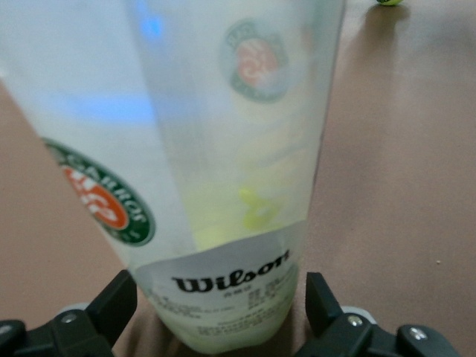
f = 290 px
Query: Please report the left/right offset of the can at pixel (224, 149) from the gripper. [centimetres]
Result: right 0.6 centimetres
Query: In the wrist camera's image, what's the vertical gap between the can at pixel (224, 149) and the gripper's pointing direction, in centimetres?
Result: up 7.8 centimetres
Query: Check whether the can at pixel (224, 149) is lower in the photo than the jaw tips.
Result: no
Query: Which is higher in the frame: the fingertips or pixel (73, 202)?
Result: pixel (73, 202)
